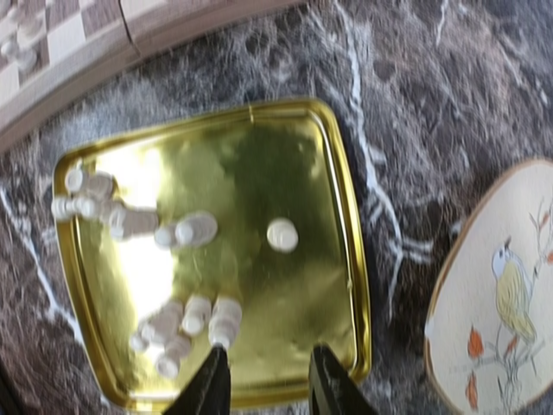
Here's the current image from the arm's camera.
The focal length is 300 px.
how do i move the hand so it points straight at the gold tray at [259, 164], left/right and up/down 0.6 cm to the left, 3.8 cm up.
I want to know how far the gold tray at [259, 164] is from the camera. Roughly 16.4 cm.
